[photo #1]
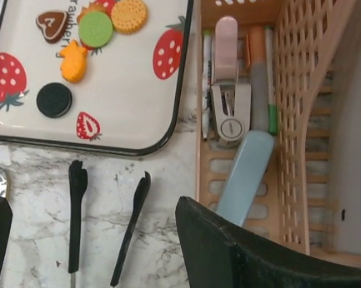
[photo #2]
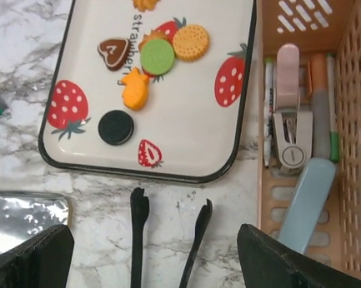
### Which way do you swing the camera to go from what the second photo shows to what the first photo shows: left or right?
right

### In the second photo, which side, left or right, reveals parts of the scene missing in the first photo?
left

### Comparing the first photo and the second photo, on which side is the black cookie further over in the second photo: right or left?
right

